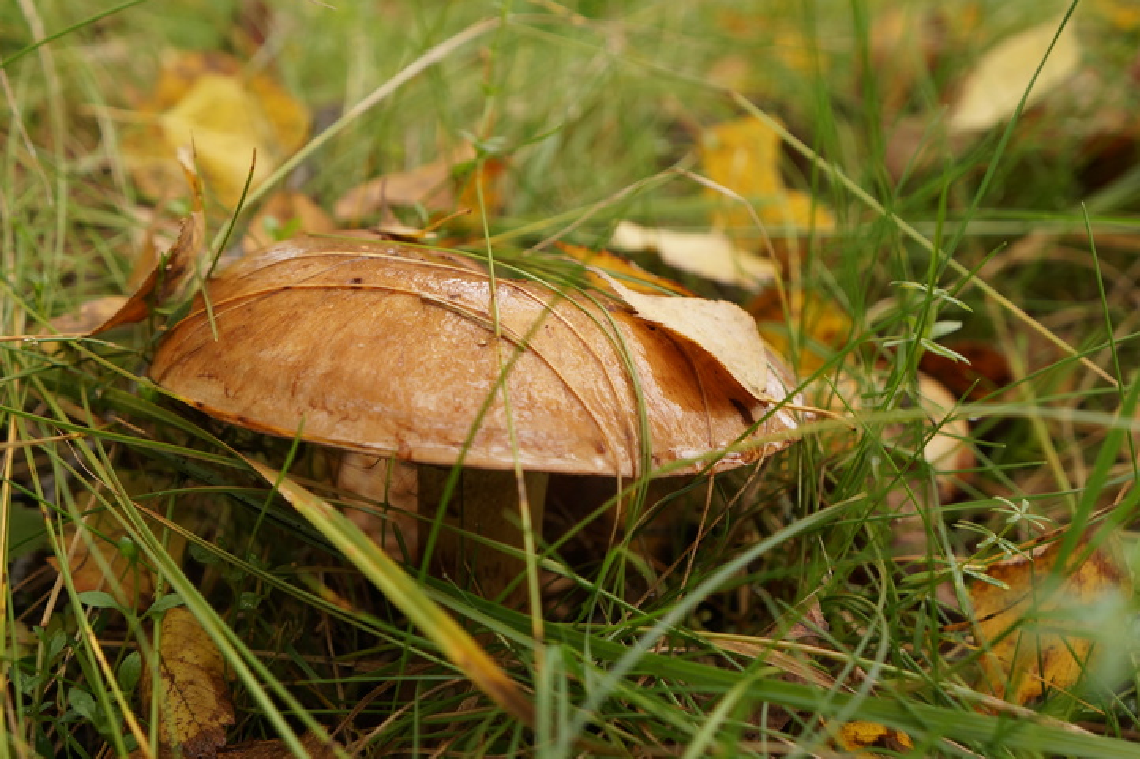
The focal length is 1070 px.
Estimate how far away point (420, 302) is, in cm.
15.7
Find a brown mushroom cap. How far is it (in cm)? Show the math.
Position in the image: (453, 365)
Edge pixels: (174, 327), (795, 422)
Size in pixels = √((795 − 174)² + (422 − 327)²) = 628 px
Actual size ≈ 9.0 cm
Depth = focal length × actual size / size in pixels = 1070 × 9.0 / 628 = 15.3 cm
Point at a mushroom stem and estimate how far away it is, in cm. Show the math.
Position in the image: (483, 526)
Edge pixels: (463, 471), (513, 606)
Size in pixels = √((513 − 463)² + (606 − 471)²) = 144 px
Actual size ≈ 2.5 cm
Depth = focal length × actual size / size in pixels = 1070 × 2.5 / 144 = 18.6 cm
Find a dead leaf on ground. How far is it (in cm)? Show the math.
Position in the image: (213, 127)
Edge pixels: (123, 145), (303, 106)
Size in pixels = √((303 − 123)² + (145 − 106)²) = 184 px
Actual size ≈ 4.9 cm
Depth = focal length × actual size / size in pixels = 1070 × 4.9 / 184 = 28.5 cm
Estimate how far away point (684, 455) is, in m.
0.15
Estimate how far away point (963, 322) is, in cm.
24.4
